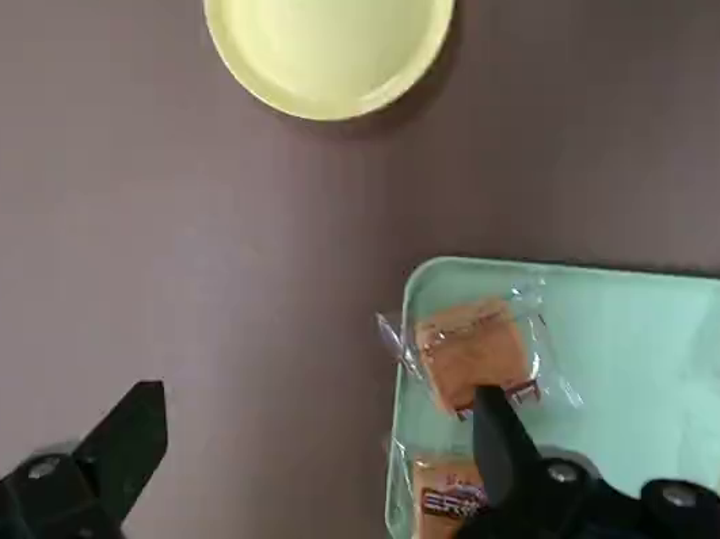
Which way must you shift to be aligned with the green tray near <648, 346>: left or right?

right

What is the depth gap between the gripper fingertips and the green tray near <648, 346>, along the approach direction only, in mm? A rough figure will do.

258 millimeters

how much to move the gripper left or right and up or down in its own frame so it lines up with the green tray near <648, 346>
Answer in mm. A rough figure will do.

right 242 millimeters, down 82 millimeters

